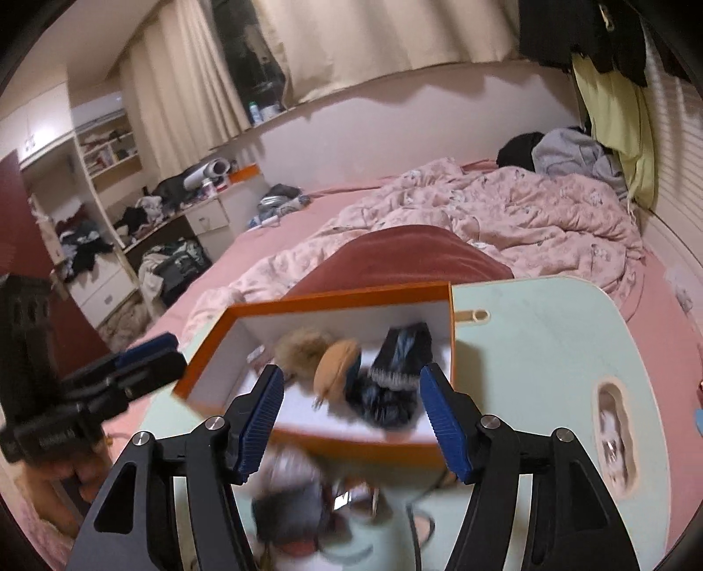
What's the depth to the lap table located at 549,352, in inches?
7.4

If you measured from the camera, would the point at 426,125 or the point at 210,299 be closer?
point at 210,299

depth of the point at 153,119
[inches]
51.8

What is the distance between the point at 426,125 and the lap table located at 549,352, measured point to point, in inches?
49.3

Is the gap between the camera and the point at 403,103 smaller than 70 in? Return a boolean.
true

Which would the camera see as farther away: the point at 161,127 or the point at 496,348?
point at 161,127

